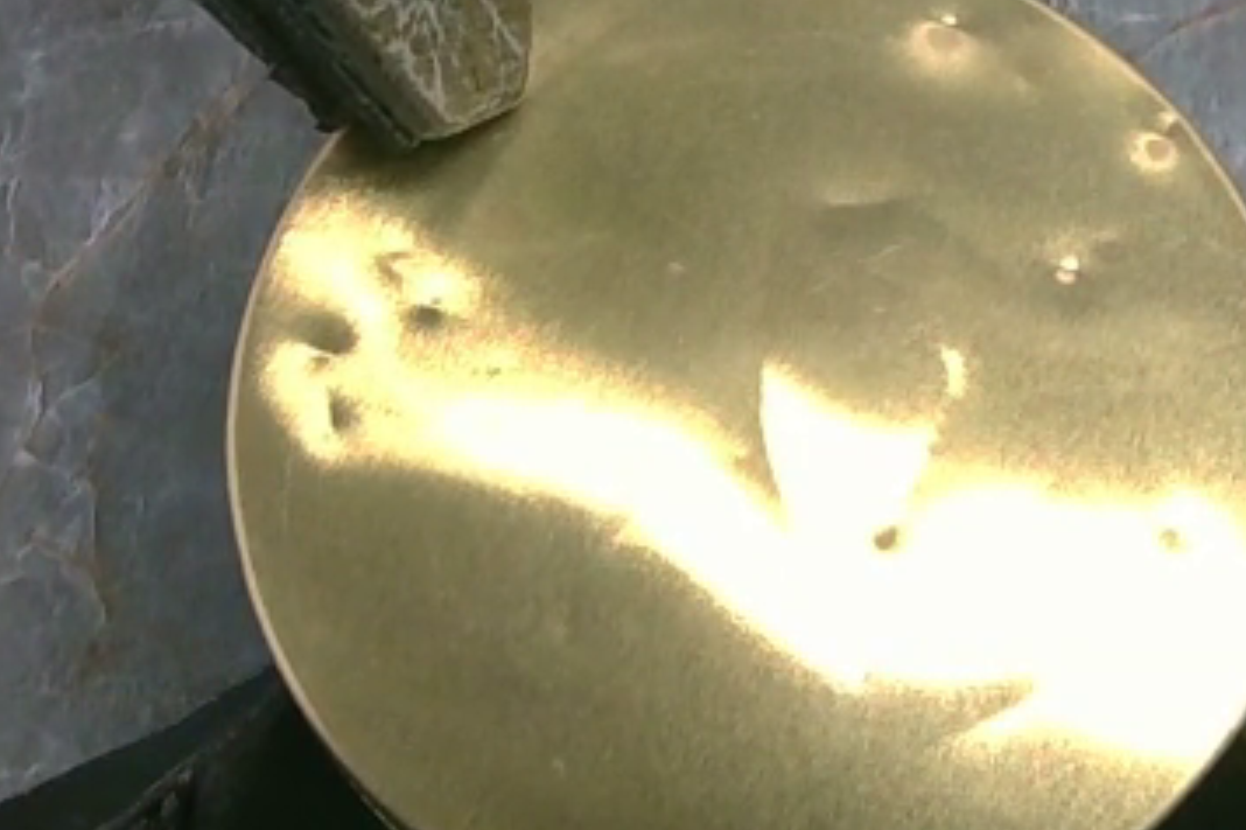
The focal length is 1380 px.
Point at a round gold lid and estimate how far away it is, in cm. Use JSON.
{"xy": [771, 450], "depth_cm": 10.0}
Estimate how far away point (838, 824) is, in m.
0.093
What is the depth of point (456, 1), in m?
0.093
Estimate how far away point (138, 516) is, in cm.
16.1
